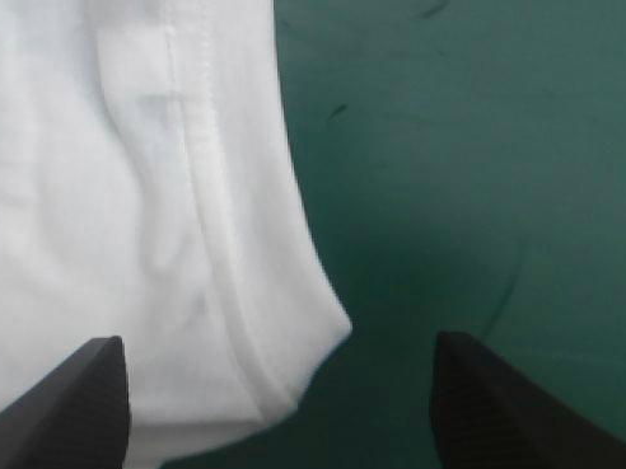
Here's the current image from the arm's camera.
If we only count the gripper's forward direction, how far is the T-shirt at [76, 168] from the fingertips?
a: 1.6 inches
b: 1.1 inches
a
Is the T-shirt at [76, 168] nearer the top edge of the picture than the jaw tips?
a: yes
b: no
a
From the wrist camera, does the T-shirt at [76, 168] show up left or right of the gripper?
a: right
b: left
b
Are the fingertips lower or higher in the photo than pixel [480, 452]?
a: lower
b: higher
b
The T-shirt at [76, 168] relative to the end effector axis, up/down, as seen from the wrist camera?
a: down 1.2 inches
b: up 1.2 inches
b
